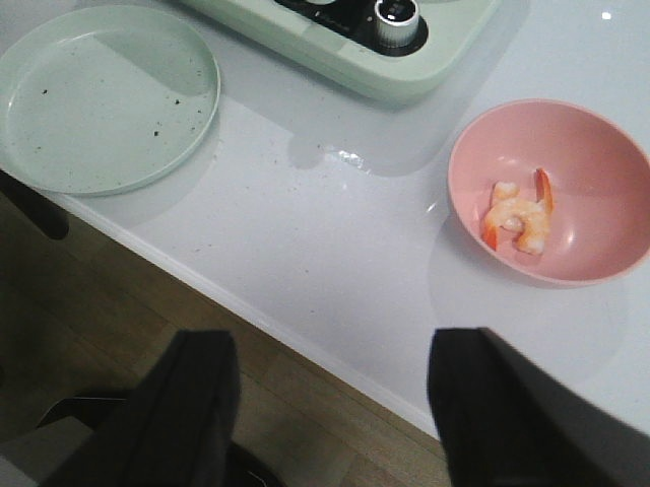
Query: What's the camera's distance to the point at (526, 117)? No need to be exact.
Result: Approximately 14 in.
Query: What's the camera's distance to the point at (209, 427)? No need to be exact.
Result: Approximately 3 in.
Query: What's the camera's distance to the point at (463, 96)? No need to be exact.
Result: Approximately 17 in.
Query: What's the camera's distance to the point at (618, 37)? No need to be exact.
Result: Approximately 18 in.
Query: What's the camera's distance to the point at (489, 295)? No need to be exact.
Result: Approximately 14 in.
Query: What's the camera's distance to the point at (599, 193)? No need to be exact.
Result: Approximately 14 in.
